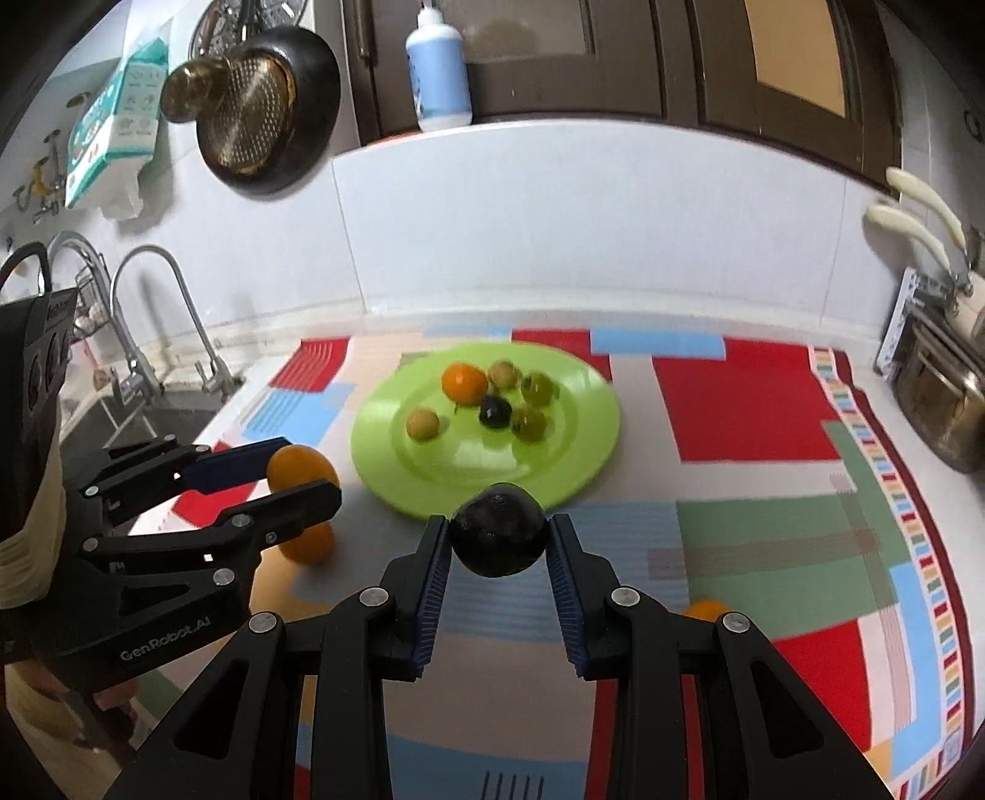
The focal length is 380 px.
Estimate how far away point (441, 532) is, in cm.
10.7
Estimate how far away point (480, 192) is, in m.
0.34
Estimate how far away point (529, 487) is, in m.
0.25
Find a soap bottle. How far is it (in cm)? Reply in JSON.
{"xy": [449, 101], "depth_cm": 27.7}
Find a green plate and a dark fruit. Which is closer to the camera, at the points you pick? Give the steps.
Green plate: at (422, 479), depth ≈ 26.9 cm
Dark fruit: at (497, 534), depth ≈ 10.3 cm
Compare the depths: 10.3 < 26.9
Closer to the camera: dark fruit
